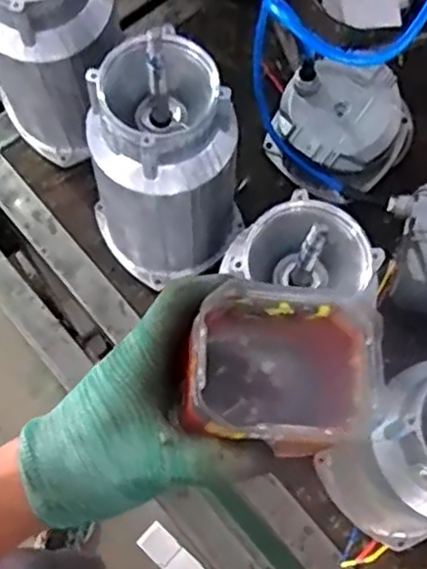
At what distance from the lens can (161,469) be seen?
12.28 inches

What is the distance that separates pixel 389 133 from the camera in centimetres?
66.2

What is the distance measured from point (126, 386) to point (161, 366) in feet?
0.07

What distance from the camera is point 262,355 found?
38.4 cm

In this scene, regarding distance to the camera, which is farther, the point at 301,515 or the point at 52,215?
the point at 52,215

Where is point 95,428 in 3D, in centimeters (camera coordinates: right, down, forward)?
(-5.8, 7.2, 32.0)

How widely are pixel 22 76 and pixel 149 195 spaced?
0.17 meters

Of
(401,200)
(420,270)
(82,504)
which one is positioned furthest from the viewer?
(401,200)

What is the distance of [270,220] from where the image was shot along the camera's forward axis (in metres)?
0.47

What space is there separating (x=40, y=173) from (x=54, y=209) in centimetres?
3.9

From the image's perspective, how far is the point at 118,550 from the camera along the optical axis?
4.372 ft

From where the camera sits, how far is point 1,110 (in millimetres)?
737

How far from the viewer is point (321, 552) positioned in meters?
0.59

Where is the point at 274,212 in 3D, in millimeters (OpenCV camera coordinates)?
(43, -49, 472)

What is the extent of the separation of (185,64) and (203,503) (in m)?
0.38

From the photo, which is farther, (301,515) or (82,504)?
(301,515)

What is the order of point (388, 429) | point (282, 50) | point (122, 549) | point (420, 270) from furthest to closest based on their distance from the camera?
1. point (122, 549)
2. point (282, 50)
3. point (420, 270)
4. point (388, 429)

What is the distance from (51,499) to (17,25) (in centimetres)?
39.2

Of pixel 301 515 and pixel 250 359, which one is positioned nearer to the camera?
pixel 250 359

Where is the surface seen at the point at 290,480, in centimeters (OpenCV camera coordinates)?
(7.4, 18.8, 61.4)

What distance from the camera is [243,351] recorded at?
1.256 feet

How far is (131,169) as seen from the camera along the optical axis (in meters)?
0.52

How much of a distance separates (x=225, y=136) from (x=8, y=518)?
0.33 meters
